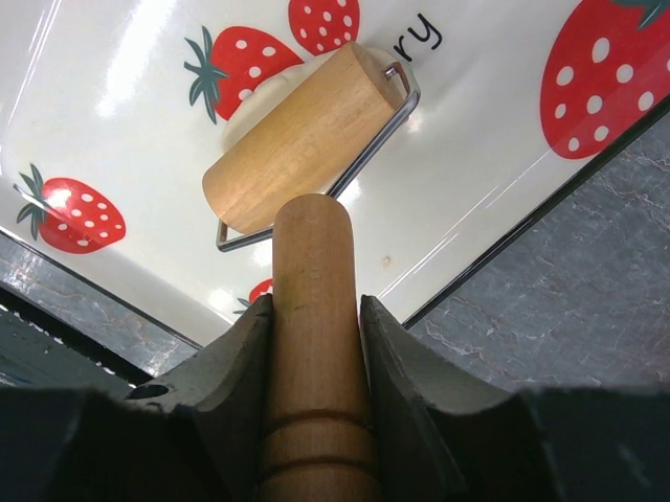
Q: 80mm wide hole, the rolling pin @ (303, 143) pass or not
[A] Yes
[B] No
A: [A] Yes
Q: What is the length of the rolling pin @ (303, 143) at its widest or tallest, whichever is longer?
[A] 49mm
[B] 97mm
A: [B] 97mm
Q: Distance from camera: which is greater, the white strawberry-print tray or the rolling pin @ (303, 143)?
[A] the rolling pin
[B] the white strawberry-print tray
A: [B] the white strawberry-print tray
